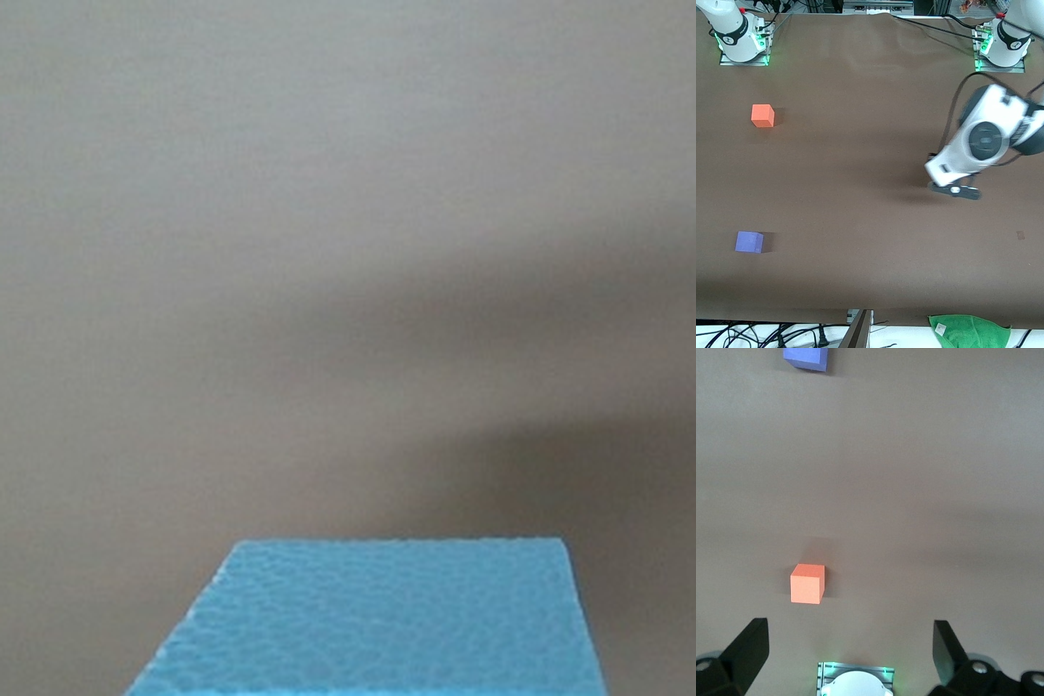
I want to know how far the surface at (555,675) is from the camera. approximately 117 millimeters
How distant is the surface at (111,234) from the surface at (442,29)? approximately 121 millimeters
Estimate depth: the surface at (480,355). approximately 301 millimeters
